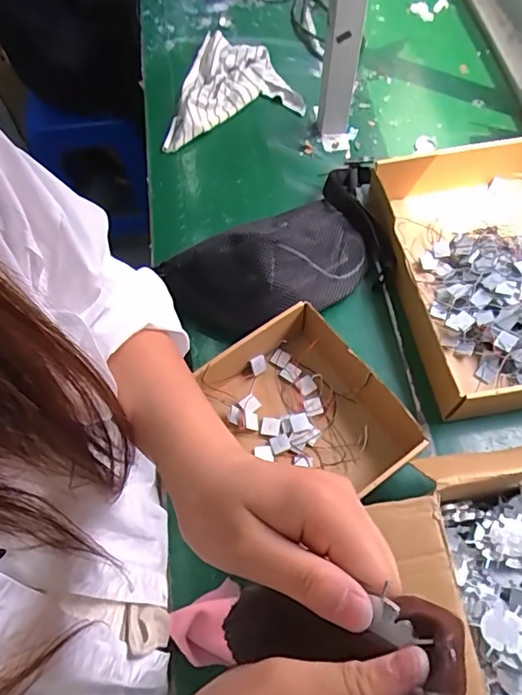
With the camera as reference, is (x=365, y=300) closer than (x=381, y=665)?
No

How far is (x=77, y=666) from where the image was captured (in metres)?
0.304

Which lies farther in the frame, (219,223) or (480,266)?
(219,223)

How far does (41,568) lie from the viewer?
26.9cm

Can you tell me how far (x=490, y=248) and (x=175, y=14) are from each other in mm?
741

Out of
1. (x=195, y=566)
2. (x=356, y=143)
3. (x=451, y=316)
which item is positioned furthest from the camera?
(x=356, y=143)

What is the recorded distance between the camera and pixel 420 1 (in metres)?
0.991

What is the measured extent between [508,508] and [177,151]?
663 mm

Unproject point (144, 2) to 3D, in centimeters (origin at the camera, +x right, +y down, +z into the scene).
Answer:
(-22.2, -65.6, 97.6)

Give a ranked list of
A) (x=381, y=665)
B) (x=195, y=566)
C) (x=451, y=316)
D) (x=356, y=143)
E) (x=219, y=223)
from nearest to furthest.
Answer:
(x=381, y=665), (x=195, y=566), (x=451, y=316), (x=219, y=223), (x=356, y=143)

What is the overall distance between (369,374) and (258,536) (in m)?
0.381

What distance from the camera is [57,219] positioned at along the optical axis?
0.287 meters

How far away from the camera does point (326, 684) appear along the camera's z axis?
6.75 inches

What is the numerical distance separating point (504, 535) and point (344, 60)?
0.623 meters

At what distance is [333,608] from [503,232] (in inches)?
25.67

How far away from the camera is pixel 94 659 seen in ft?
1.054

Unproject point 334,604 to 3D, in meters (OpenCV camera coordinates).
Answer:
(0.026, 0.092, 0.185)

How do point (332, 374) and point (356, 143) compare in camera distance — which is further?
point (356, 143)

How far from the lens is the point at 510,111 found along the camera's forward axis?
34.80 inches

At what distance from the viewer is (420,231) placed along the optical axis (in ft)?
2.404

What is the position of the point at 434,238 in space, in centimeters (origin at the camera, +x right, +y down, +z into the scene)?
(24.4, -15.3, 72.0)

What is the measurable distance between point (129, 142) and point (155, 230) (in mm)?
607

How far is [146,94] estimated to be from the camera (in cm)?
86.8
